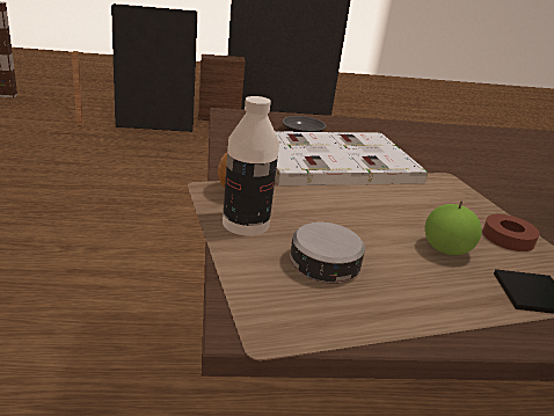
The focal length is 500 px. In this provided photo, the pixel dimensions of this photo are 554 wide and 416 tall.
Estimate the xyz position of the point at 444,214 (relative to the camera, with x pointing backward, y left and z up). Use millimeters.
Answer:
(-631, -207, -8)

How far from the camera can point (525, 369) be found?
1.668 feet

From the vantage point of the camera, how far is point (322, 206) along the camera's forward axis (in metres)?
0.734

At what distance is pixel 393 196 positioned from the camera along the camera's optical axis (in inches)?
31.20

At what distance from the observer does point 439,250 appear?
25.47 inches

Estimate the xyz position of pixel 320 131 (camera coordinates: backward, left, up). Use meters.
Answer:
(-0.982, -0.085, 0.151)

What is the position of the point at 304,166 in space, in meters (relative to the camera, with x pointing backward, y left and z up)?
(-0.801, -0.043, 0.067)

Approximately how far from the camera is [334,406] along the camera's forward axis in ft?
4.685

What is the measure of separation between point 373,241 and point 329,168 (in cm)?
18.1

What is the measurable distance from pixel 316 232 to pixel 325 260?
0.053 meters

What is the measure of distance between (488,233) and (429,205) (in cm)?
10.2

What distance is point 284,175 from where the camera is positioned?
0.772m

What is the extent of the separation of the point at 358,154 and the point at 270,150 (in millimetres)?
317

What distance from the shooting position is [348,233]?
0.605 m

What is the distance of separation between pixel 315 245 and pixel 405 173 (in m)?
0.318

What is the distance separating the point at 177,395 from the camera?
138.9 centimetres

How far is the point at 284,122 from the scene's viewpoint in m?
1.004

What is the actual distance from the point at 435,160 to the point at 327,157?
9.42 inches
